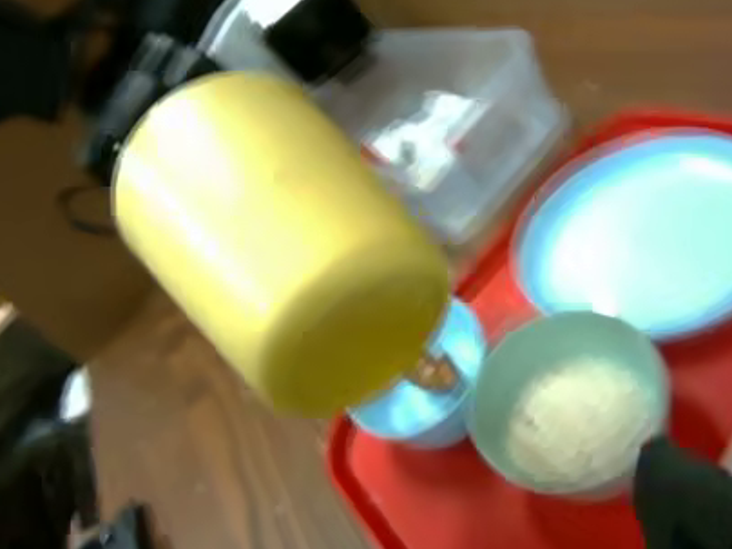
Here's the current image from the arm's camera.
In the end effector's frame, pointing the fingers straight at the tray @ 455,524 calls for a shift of 2.6 inches to the right and 10.1 inches down.
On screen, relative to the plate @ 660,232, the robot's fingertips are lower.
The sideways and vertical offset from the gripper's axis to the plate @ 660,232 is 8.8 inches to the right and 3.8 inches down.
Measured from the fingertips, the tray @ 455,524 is 13.2 inches away.
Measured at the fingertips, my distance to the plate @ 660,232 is 16.0 inches.
